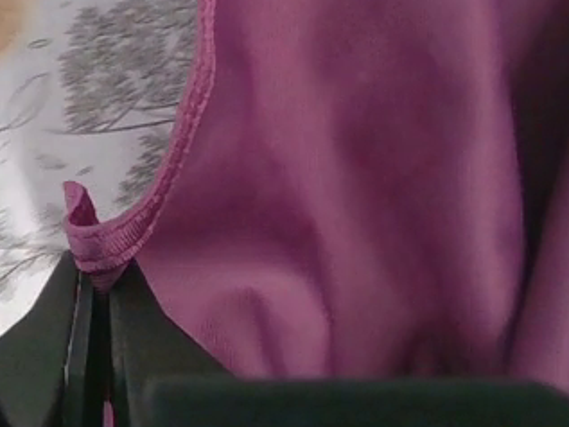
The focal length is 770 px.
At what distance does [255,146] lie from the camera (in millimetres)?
208

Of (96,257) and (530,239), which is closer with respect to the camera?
(96,257)

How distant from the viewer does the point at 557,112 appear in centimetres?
22.1

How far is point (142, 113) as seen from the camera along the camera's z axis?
0.230 metres

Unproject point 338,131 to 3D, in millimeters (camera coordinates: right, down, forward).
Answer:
(13, -22, 212)

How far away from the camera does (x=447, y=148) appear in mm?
208

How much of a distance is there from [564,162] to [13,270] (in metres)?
0.164

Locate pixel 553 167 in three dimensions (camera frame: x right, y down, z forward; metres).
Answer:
(0.069, -0.013, 0.223)

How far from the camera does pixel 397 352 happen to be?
231mm

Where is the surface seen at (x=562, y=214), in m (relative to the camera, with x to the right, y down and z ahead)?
(0.070, 0.000, 0.219)

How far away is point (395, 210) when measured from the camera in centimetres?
21.7

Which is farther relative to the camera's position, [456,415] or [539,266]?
[539,266]

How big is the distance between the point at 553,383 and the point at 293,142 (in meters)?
0.095

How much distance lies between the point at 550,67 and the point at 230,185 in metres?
0.090

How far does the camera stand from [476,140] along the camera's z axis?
0.206 meters

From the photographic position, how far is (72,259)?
0.433 ft

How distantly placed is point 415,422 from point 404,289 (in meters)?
0.192

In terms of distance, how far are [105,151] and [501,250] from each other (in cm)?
11.4

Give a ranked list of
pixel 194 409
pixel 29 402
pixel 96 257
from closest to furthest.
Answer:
pixel 194 409 < pixel 29 402 < pixel 96 257

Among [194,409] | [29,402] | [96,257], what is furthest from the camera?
[96,257]

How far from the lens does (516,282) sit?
22.3cm
